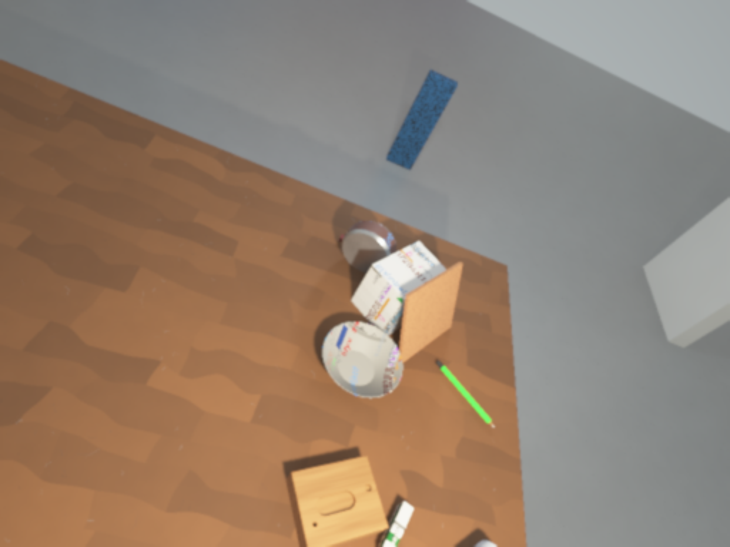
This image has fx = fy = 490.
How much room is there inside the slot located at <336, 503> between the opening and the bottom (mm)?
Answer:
5
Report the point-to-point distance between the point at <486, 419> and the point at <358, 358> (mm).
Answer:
206
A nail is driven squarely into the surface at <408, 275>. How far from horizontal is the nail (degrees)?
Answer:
90
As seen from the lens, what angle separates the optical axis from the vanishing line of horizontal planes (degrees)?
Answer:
45
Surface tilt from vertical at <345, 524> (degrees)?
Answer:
90
